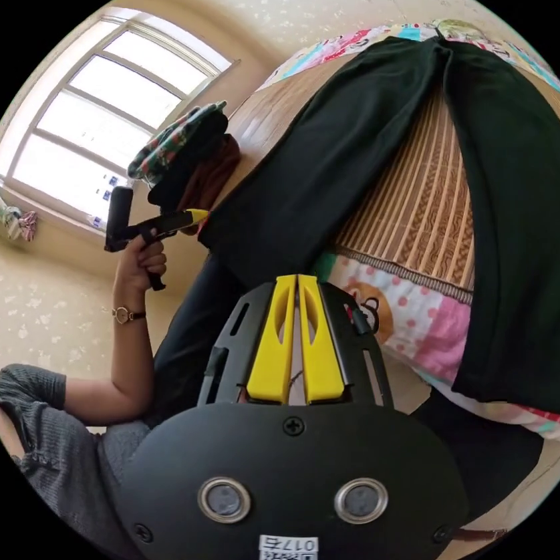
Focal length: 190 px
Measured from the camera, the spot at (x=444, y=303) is 12.8cm away.
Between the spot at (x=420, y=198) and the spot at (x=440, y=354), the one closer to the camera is the spot at (x=440, y=354).
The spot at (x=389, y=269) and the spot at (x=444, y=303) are 6.5cm apart.
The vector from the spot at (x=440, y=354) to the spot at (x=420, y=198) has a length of 17.1cm.
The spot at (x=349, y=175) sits 22.6cm from the camera.
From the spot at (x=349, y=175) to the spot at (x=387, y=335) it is 21.2cm.
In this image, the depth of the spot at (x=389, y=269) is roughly 17.4cm.
